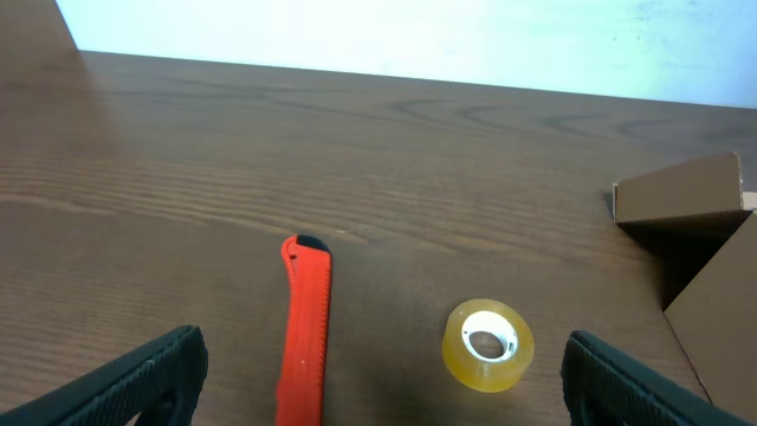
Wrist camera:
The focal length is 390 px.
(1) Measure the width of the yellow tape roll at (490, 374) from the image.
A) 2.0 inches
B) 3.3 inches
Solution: A) 2.0 inches
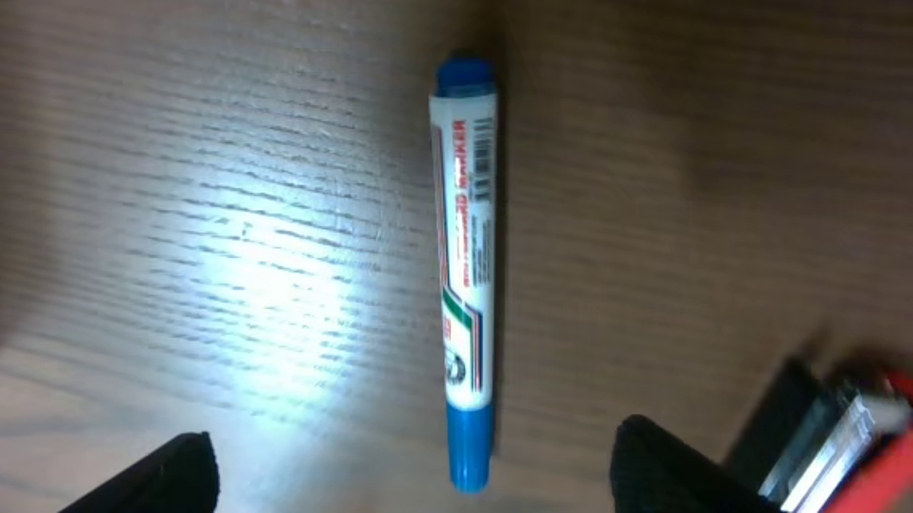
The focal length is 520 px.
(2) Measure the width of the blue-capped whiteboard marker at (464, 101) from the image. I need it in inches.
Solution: 0.6 inches
